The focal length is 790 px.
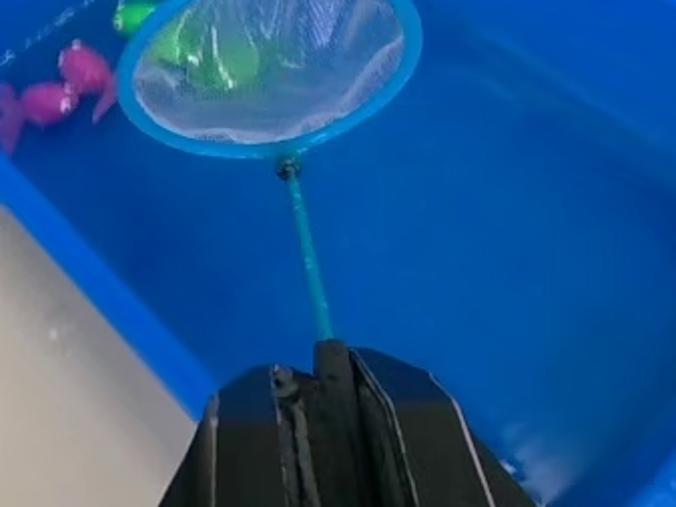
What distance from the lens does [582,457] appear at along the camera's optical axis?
22.9cm

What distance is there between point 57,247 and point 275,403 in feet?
0.502

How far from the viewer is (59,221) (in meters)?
0.214

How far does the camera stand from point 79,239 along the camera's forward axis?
211 mm

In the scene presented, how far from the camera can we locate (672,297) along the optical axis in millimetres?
245

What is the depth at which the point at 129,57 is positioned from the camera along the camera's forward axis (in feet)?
0.673

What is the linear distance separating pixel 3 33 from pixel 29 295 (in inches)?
4.03

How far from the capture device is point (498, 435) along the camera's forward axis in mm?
233

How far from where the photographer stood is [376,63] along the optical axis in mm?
196

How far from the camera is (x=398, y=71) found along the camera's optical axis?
0.633 ft

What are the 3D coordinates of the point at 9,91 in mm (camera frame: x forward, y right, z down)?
(294, -126, -62)

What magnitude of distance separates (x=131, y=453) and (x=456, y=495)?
0.668 ft

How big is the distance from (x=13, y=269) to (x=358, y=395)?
0.237 metres

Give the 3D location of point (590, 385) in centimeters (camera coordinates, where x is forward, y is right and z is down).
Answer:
(23.7, 7.5, 4.0)

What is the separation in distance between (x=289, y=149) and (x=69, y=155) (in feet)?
0.452

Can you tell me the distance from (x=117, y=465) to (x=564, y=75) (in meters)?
0.202

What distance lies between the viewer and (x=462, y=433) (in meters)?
0.069

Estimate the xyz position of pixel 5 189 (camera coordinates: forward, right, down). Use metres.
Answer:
(0.219, -0.096, -0.019)
